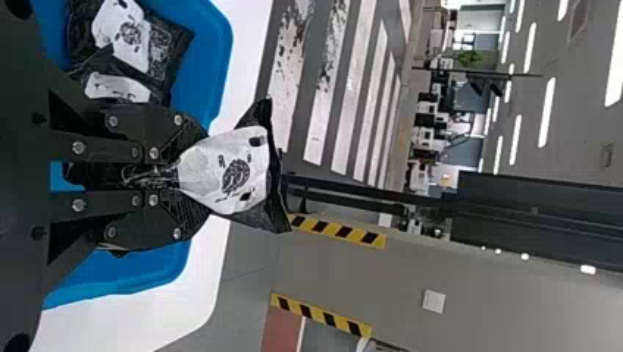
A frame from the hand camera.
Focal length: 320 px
<question>Depth to the point at (547, 151), please. In metres, please. Number only.</question>
<answer>5.37</answer>
<question>does the point at (259, 294) sit closer to the lens than the point at (591, 201) does
Reply YES or NO.</question>
<answer>NO</answer>
<question>If I'm looking through this camera, how far away is the point at (372, 247), in metres? Number only.</question>
<answer>2.25</answer>
<question>Please tell me the depth of the point at (556, 160) as seen from the camera. In metres, please. Number only.</question>
<answer>4.91</answer>
<question>Report the depth value at the point at (281, 336). In metres, please. Number only.</question>
<answer>2.53</answer>
<question>What is the Euclidean distance between the point at (556, 213) and the point at (556, 160), in metres? Number only.</question>
<answer>4.54</answer>
